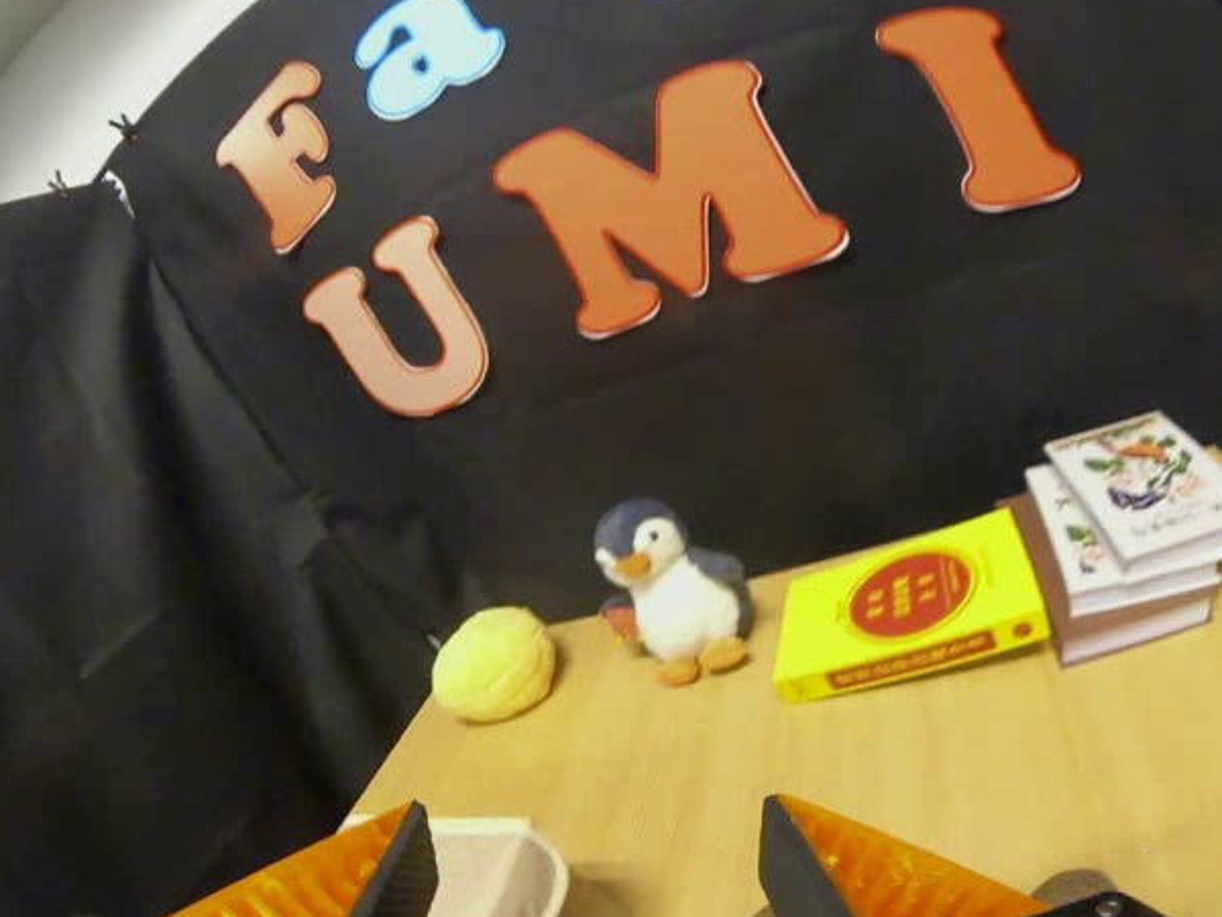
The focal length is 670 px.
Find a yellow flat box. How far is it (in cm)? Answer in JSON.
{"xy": [911, 604], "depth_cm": 59.6}
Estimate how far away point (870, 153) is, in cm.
58.3
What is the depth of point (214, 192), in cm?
89.7
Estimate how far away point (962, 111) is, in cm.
50.5
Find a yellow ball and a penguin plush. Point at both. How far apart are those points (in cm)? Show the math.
Yellow ball: at (493, 663), depth ≈ 81.2 cm
Penguin plush: at (673, 589), depth ≈ 74.9 cm
Gap in the image plane ≈ 24.0 cm
Depth gap = 81.2 - 74.9 = 6.3 cm
Total distance = √(gap in the image plane² + depth gap²) = √(24.0² + 6.3²) = 24.8 cm
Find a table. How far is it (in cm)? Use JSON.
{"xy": [1094, 777], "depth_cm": 36.6}
